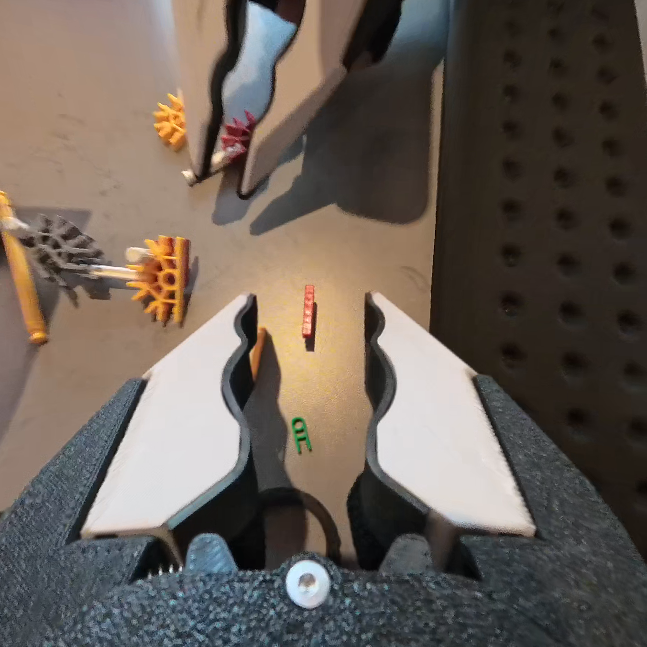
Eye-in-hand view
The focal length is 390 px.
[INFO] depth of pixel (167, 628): 5 cm.
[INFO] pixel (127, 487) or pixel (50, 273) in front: Pixel (127, 487).
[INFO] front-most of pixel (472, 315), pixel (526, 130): Pixel (472, 315).
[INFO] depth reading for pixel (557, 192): 17 cm.
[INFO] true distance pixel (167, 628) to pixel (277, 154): 16 cm.
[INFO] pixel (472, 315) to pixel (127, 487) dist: 13 cm.
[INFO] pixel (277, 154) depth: 17 cm.
